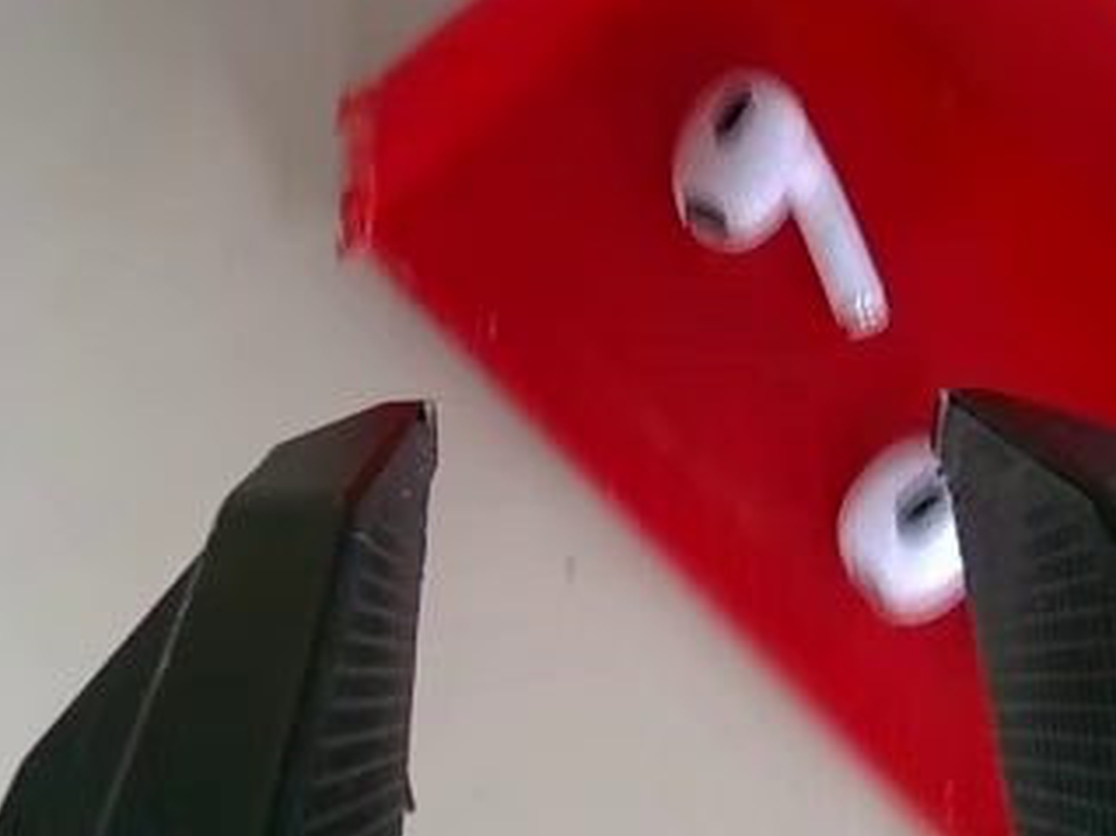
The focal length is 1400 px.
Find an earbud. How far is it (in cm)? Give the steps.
Pixel: (753, 166)
Edge pixels: (717, 247), (839, 186)
Apparent size = √((839 − 717)² + (247 − 186)²) = 136 px
Actual size ≈ 1.8 cm
Distance from the camera = focal length × actual size ÷ apparent size = 1400 × 1.8 ÷ 136 = 18.5 cm
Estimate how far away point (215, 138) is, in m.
0.18
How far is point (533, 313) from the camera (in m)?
0.18
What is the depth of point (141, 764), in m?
0.06
